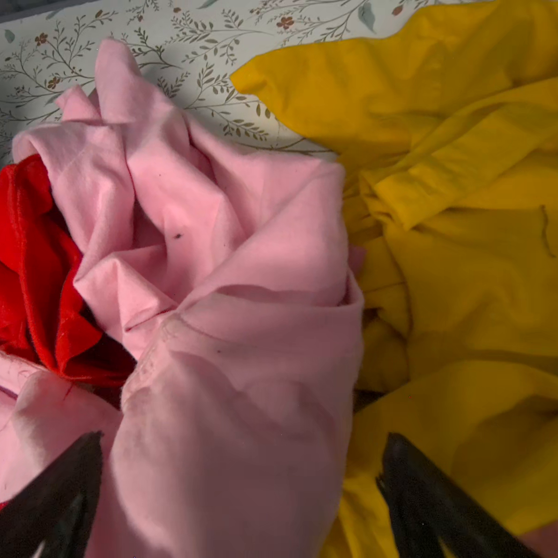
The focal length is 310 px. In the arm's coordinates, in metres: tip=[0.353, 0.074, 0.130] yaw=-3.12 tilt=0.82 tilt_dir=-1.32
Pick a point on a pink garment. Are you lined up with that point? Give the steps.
Pink garment: at (223, 270)
Where the gripper would land if lowered vertically: (249, 443)
Offset right in the picture ≈ -0.014 m
Offset up in the picture ≈ 0.063 m
Picture right, in the arm's axes = (cos(yaw), sin(yaw)) = (cos(-3.12), sin(-3.12)) = (-1.000, -0.022)
Picture up, in the arm's axes = (-sin(yaw), cos(yaw)) = (0.022, -1.000)
Move = offset right · picture right + offset up · picture up = -0.014 · (-1.000, -0.022) + 0.063 · (0.022, -1.000) = (0.015, -0.063) m
New position = tip + move = (0.353, 0.074) + (0.015, -0.063) = (0.368, 0.011) m
Distance to move = √(0.015² + (-0.063)²) = 0.065 m
Lined up (within 0.02 m)? 0.065 ≥ 0.02, so no
